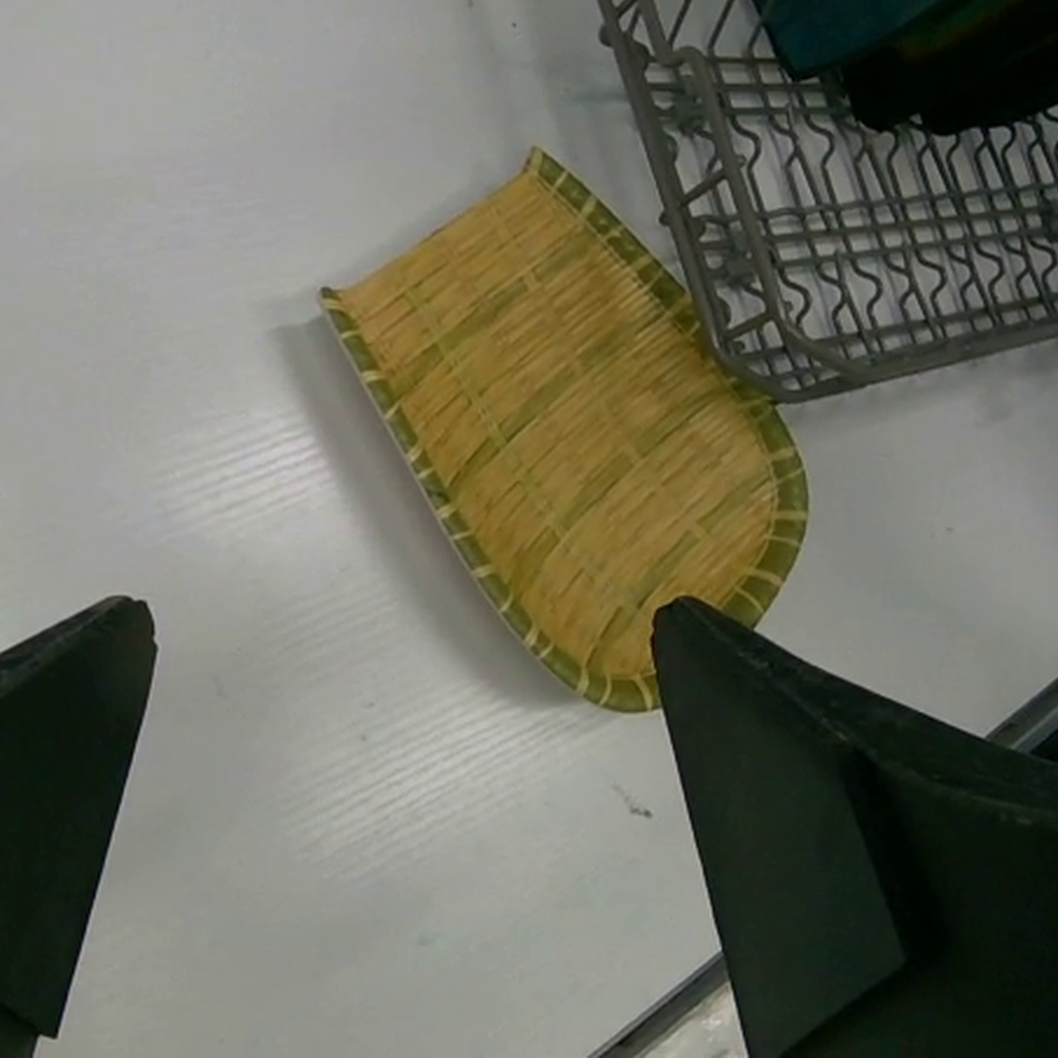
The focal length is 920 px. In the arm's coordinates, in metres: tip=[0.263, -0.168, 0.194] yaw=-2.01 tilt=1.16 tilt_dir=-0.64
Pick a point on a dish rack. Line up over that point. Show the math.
Dish rack: pixel (855, 258)
Where the gripper would land: (202, 670)
Gap right in the image ≈ 0.329 m
Gap up in the image ≈ 0.221 m
Image right, in the arm's axes = (cos(yaw), sin(yaw)) = (cos(-2.01), sin(-2.01)) = (-0.425, -0.905)
Image up, in the arm's axes = (-sin(yaw), cos(yaw)) = (0.905, -0.425)
Move = gap right × image right + gap up × image up = 0.329 × (-0.425, -0.905) + 0.221 × (0.905, -0.425) = (0.060, -0.392) m
New position = tip + move = (0.263, -0.168) + (0.060, -0.392) = (0.323, -0.560) m
Distance to move = √(0.060² + (-0.392)²) = 0.397 m
Lined up to begin with (within 0.02 m)? 0.397 ≥ 0.02, so no
